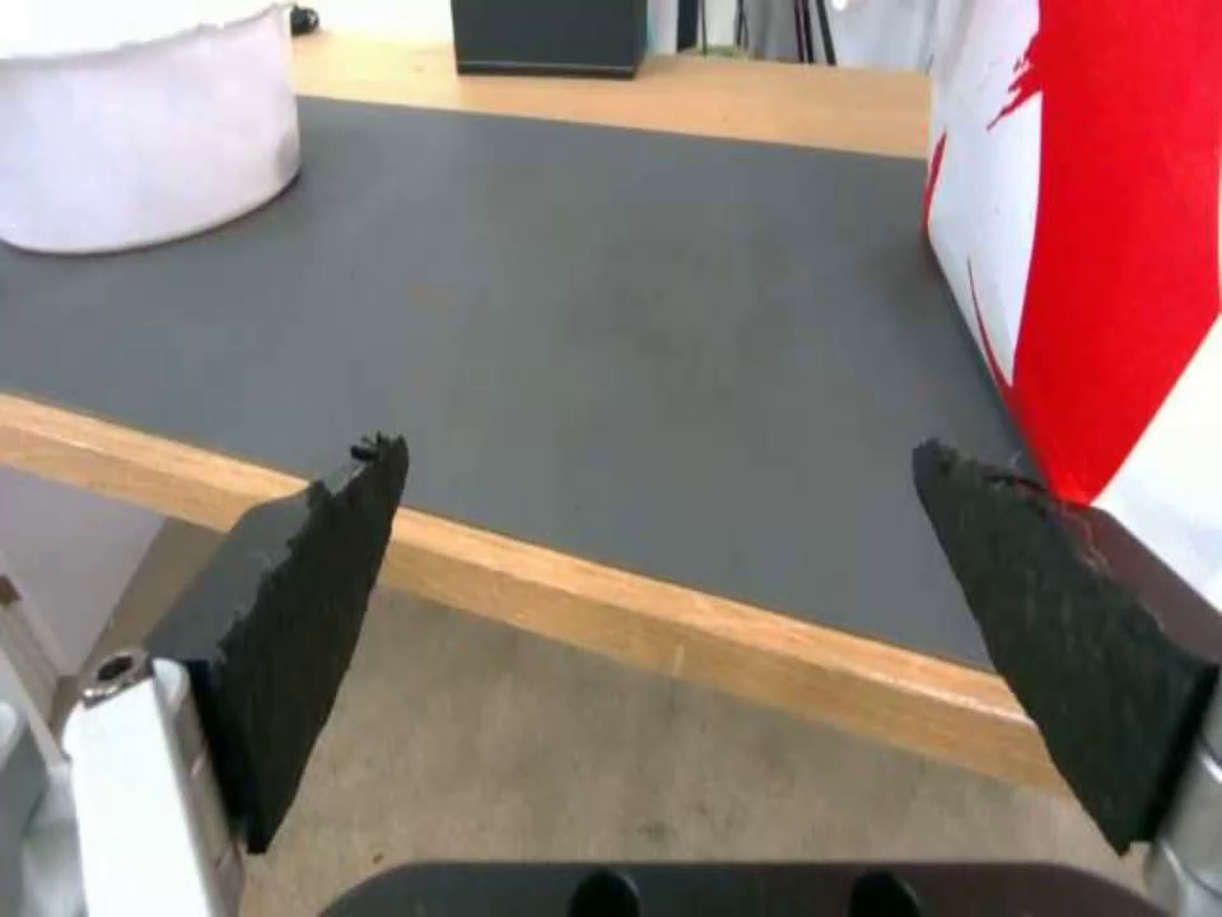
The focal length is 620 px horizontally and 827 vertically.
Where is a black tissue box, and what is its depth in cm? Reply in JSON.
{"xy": [570, 49], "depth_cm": 70.3}
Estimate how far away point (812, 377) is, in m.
0.31
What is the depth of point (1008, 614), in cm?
10.3
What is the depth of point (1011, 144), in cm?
24.8
